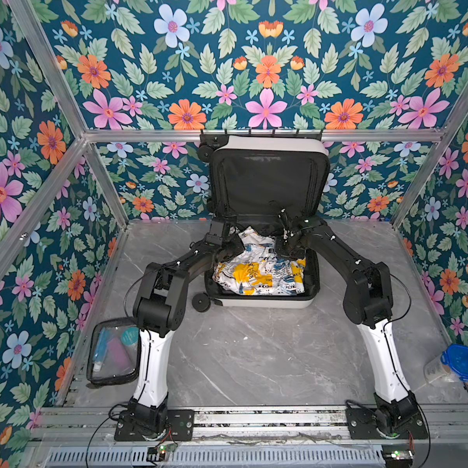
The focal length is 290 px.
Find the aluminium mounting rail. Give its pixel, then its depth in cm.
(52, 428), 76.3 cm
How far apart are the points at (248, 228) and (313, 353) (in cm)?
46.4
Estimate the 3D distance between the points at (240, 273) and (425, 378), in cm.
62.1
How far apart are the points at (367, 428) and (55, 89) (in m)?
1.264
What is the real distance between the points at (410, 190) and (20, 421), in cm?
143.8
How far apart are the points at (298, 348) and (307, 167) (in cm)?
56.5
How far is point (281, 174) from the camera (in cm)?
90.8
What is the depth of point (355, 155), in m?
1.028
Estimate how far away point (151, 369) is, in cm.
61.7
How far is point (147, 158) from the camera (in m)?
1.020
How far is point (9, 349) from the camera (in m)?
0.688
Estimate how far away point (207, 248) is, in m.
0.778
